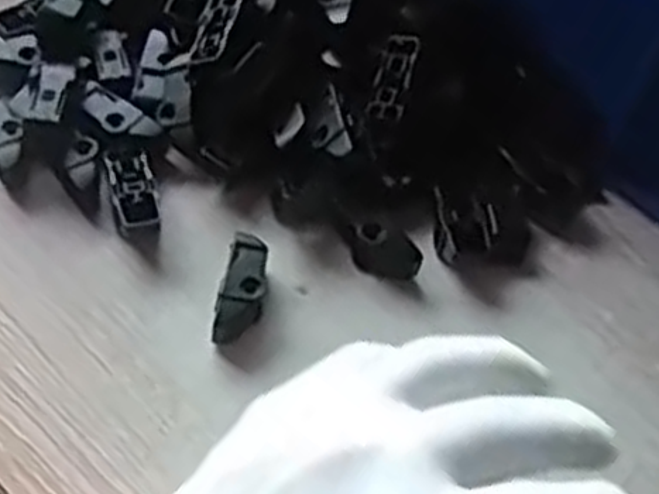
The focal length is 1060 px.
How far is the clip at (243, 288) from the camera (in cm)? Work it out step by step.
Edges: (251, 233), (228, 344)
Physical span: about 4.6 cm
Span in pixels = sqrt((251 - 228)^2 + (344 - 233)^2) = 113 px
Distance from the camera = focal length * physical span / span in pixels = 1060 * 4.6 / 113 = 43.2 cm
